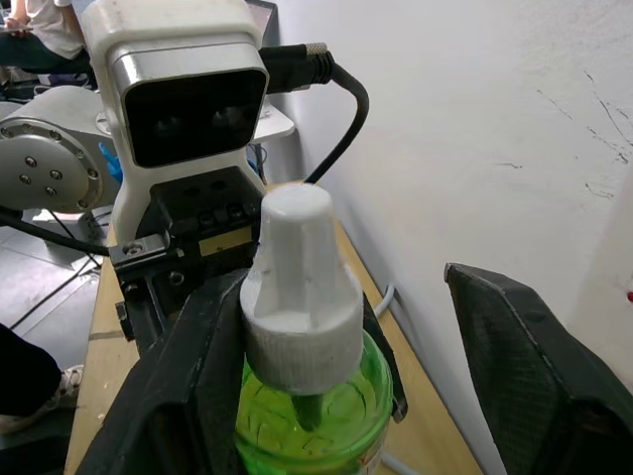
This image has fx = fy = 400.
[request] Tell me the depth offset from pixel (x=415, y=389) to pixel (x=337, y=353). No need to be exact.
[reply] -10 inches
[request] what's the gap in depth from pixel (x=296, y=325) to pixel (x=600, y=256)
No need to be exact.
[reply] 4 inches
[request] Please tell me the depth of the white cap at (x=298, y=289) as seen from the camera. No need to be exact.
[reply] 3 inches
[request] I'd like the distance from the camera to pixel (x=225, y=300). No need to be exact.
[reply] 3 inches
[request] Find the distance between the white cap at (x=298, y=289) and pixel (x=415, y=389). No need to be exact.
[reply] 12 inches
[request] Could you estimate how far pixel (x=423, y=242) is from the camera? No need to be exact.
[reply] 15 inches
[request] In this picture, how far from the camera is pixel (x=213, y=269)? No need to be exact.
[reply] 6 inches
